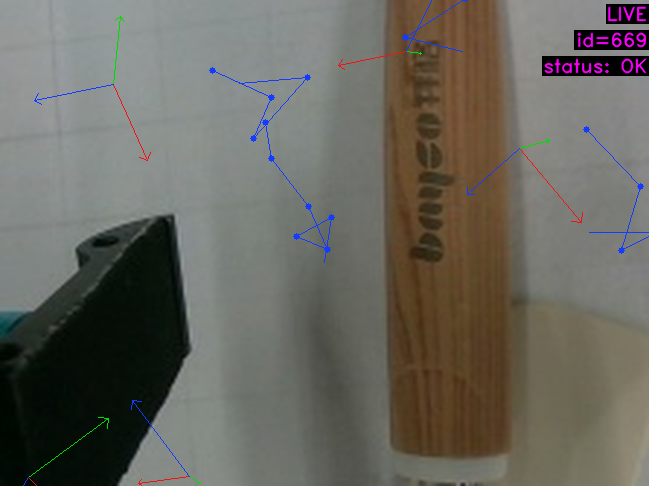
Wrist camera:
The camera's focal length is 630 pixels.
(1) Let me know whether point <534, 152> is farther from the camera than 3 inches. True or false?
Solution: true
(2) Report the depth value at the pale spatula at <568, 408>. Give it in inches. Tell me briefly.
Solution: Looks like 4.8 inches.
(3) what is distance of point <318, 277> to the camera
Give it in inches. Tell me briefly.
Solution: It's 5.2 inches away.
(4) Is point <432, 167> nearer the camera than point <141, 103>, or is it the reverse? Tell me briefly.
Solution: Point <432, 167> is nearer the lens.
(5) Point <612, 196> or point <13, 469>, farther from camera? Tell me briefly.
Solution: That would be point <612, 196>.
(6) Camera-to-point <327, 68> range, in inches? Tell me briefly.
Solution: Approximately 5.2 inches.
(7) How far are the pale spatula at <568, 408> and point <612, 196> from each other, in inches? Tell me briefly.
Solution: Estimated: 1.7 inches.
